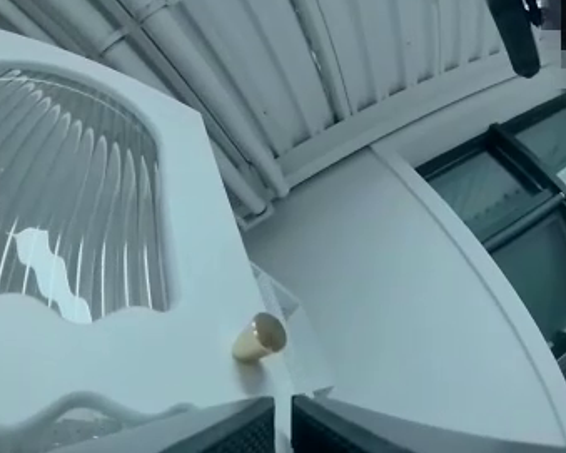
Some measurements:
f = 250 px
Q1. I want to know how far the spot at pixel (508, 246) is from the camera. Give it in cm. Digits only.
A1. 126

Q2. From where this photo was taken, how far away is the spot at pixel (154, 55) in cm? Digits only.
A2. 76

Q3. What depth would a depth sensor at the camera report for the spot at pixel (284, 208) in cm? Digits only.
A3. 157

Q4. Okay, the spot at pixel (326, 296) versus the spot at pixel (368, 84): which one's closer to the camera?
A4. spot at pixel (326, 296)

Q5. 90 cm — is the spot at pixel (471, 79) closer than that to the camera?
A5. No.

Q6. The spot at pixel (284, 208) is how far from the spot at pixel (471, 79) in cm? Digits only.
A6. 164

